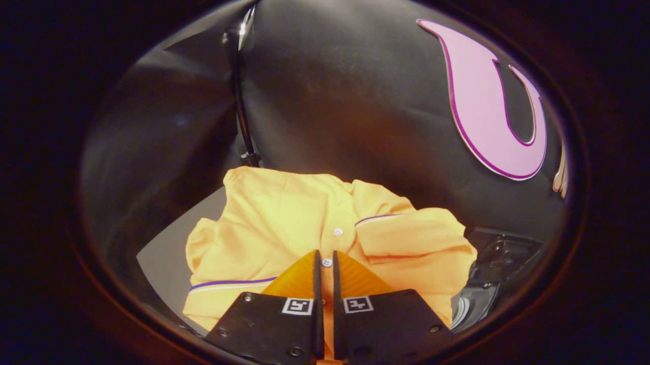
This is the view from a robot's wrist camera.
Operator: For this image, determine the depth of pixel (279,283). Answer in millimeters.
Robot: 84 millimeters
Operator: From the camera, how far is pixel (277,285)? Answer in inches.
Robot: 3.2 inches
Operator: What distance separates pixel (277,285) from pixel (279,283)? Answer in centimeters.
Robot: 0.2 centimeters
